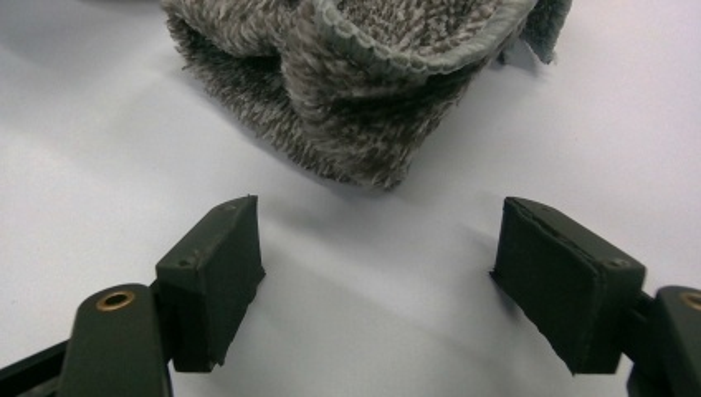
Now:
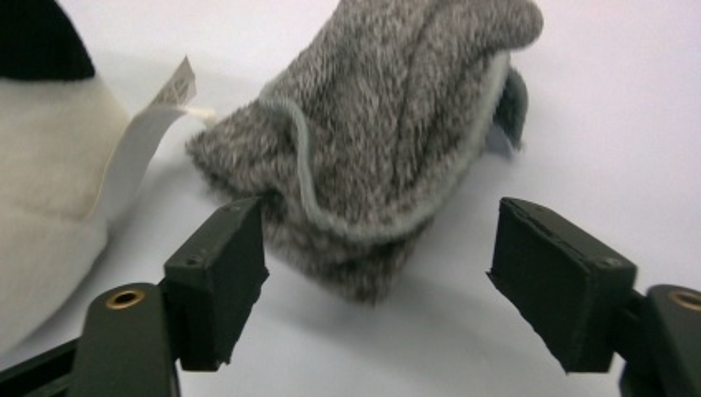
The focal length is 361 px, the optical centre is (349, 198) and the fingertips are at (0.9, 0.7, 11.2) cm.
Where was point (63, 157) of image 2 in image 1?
out of view
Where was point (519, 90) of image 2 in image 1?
out of view
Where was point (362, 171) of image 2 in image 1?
[387, 17]
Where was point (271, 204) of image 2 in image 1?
[262, 82]
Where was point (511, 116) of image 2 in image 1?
[547, 21]
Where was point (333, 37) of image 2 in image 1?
out of view
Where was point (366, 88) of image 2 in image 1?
out of view
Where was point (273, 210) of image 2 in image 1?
[263, 89]
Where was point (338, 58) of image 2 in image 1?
out of view
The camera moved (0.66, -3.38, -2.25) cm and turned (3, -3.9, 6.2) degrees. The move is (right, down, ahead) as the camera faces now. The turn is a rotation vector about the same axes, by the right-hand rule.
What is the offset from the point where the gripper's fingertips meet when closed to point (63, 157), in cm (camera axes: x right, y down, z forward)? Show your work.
Match in image 1: out of view, so can't triangulate
Depth ~ 13.2 cm
Right of the camera = (x - centre x) * depth / focal length = (63 - 349) * 13.2 / 361 = -10.5 cm
Down from the camera = (y - centre y) * depth / focal length = (157 - 198) * 13.2 / 361 = -1.5 cm
From the fingertips = (right, down, depth) - fingertips = (-10.5, -1.5, 13.2) - (0.9, 0.7, 11.2) = (-11.4, -2.2, 2.0) cm
Between the fingers? no
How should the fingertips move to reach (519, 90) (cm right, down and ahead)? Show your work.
Match in image 1: out of view, so can't triangulate
Depth ~ 14.8 cm
Right of the camera = (x - centre x) * depth / focal length = (519 - 349) * 14.8 / 361 = 7.0 cm
Down from the camera = (y - centre y) * depth / focal length = (90 - 198) * 14.8 / 361 = -4.4 cm
From the fingertips = (right, down, depth) - fingertips = (7.0, -4.4, 14.8) - (0.9, 0.7, 11.2) = (6.1, -5.1, 3.6) cm
Between the fingers? no
